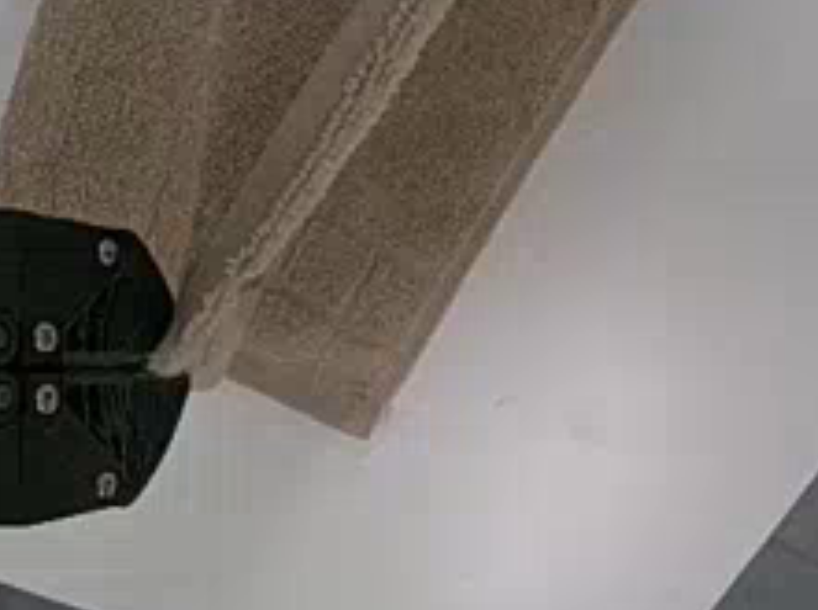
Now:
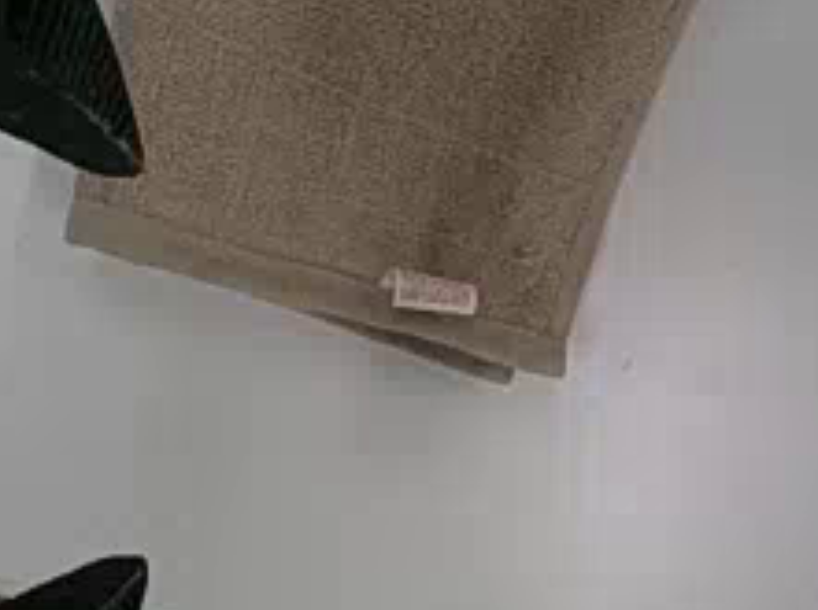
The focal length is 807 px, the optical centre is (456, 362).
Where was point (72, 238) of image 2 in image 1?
moved
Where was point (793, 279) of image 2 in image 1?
[644, 349]
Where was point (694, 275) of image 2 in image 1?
[550, 335]
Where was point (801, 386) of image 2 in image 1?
[644, 448]
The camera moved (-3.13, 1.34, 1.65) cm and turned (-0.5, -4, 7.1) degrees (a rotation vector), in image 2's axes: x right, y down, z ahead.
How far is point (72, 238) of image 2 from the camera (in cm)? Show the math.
In image 1: it moved, so can't triangulate
Estimated depth ≈ 24.3 cm
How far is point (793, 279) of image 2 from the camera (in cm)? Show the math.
In image 1: (644, 349)
Lens distortion: small
With the camera's turn undone = (644, 349) rotated by (0.5, 4, -7.1) degrees = (701, 315)
Parallax in x = 701 - 793 = -92 px
Pixels from centre = 701 - 456 = 245 px
Depth = (focal length * move right - pixels from centre * move ahead) / parallax = (807 * (-3.13) - 245 * 1.65) / (-92) = (-2525.91 - 404.25) / (-92) = -2930.16 / (-92) = 31.8 cm
